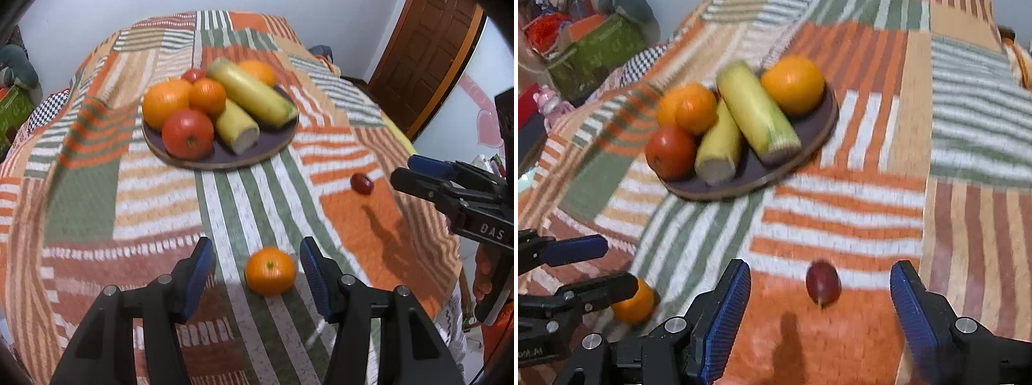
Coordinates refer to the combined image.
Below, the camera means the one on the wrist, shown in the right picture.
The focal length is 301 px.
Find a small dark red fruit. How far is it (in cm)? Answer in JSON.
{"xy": [823, 282], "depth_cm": 16.9}
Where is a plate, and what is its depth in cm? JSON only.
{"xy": [818, 130], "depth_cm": 25.3}
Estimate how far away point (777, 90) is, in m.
0.265
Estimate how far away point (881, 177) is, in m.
0.228
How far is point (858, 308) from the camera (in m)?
0.166
